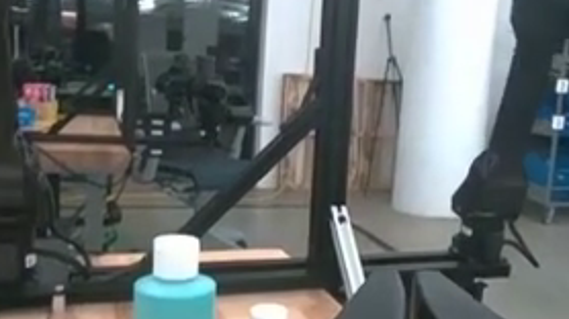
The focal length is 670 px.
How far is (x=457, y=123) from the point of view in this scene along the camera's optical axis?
3963mm

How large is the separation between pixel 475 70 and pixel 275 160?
333.1 cm

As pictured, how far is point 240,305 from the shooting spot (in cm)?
77.6

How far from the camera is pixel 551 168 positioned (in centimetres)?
442.3

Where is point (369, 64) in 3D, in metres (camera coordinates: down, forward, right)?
(-0.607, 4.246, 0.554)

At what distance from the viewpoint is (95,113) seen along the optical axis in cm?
271.8

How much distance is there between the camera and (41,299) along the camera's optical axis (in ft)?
2.423

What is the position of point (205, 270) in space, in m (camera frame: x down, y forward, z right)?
(0.139, 0.839, -0.095)

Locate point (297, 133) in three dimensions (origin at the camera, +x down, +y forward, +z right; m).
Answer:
(-0.030, 0.792, 0.018)

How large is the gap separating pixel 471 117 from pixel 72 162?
266.4cm

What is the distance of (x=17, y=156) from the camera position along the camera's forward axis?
0.697 meters

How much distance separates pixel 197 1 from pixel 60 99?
6.714 feet

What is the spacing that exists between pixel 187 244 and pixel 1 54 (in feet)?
1.145

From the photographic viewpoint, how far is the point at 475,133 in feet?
12.834

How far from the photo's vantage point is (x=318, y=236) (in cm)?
82.1

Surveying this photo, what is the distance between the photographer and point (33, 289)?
0.732m
